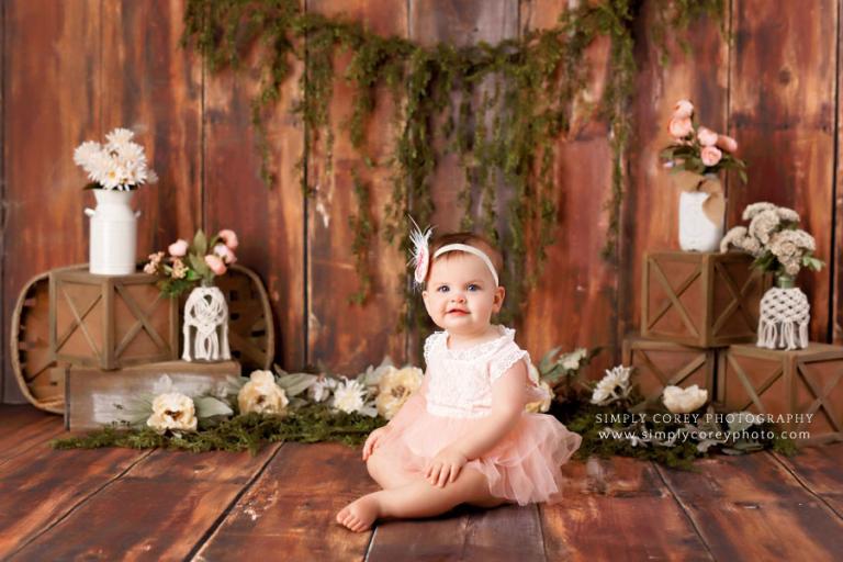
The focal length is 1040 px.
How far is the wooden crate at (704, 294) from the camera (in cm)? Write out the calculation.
Endpoints: (642, 284), (769, 284)
Actual size ~ 33.8 cm
Size in pixels = 769 - 642 = 127 px
Distance from the camera = focal length * actual size / size in pixels = 1040 * 33.8 / 127 = 276.8 cm
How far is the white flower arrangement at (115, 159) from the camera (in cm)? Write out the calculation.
Endpoints: (86, 187), (148, 161)
Actual size ~ 18.1 cm
Size in pixels = sqrt((148 - 86)**2 + (187 - 161)**2) = 67 px
Distance from the camera = focal length * actual size / size in pixels = 1040 * 18.1 / 67 = 281.0 cm
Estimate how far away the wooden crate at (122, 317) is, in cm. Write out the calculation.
Endpoints: (50, 317), (179, 317)
Actual size ~ 34.7 cm
Size in pixels = 179 - 50 = 129 px
Distance from the camera = focal length * actual size / size in pixels = 1040 * 34.7 / 129 = 279.8 cm
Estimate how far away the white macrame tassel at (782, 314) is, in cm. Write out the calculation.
Endpoints: (782, 287), (783, 350)
Actual size ~ 16.1 cm
Size in pixels = sqrt((783 - 782)**2 + (350 - 287)**2) = 63 px
Distance from the camera = focal length * actual size / size in pixels = 1040 * 16.1 / 63 = 265.8 cm
